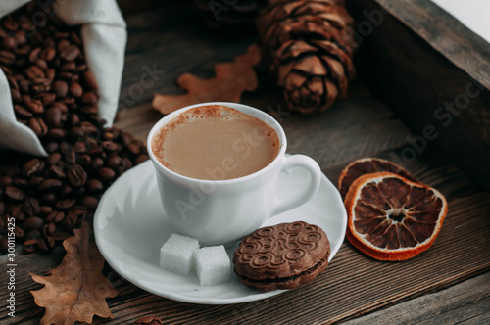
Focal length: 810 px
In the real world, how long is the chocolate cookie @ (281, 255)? 4.4 cm
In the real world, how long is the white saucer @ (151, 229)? 12.3 cm
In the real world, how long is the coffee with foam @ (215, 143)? 6.1 cm
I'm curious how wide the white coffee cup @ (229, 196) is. 6.5 cm
